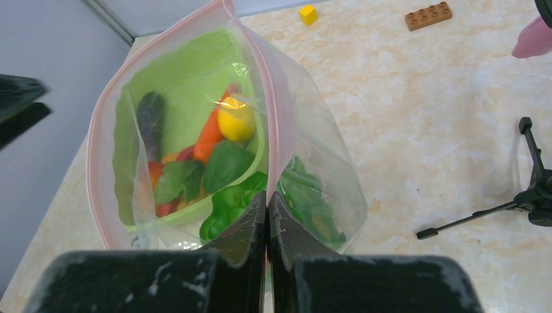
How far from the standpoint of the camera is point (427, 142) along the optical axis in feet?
1.26

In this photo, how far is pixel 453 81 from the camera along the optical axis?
0.41 meters

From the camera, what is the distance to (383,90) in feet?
1.45

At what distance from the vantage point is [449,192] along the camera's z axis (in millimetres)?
347

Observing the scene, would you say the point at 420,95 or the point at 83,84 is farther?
the point at 83,84

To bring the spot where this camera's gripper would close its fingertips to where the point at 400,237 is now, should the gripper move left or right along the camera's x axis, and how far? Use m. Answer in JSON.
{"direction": "right", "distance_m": 0.157}

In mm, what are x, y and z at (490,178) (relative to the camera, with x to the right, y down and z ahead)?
(260, 25, 337)

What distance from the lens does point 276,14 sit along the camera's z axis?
621 mm

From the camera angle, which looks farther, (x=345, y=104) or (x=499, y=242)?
(x=345, y=104)

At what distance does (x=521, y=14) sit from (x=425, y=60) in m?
0.14

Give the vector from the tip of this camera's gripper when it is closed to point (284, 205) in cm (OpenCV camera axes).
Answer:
(0.8, 0.0, -2.4)

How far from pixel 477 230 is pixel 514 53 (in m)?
0.20

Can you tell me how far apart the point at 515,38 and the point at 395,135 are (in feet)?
0.73

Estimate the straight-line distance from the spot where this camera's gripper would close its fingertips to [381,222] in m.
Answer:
0.26

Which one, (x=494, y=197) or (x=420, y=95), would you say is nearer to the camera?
(x=494, y=197)

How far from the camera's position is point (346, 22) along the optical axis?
0.53 metres

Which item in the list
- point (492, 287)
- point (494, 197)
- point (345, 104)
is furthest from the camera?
point (345, 104)

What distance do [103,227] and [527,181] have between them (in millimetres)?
420

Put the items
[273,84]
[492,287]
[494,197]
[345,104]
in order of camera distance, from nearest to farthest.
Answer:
[273,84]
[492,287]
[494,197]
[345,104]

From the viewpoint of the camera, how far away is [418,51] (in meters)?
0.45

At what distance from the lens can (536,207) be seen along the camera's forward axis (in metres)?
0.26

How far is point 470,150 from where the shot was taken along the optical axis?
0.36 metres

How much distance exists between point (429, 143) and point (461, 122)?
0.05 meters

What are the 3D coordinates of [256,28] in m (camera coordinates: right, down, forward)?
(-0.045, -0.289, 0.624)

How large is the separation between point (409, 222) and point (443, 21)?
1.116ft

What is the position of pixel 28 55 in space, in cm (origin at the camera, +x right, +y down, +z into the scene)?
(-55.1, -22.8, 61.8)

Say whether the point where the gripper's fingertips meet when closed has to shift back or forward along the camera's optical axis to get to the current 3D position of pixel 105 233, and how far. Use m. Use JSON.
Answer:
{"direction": "back", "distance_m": 0.019}
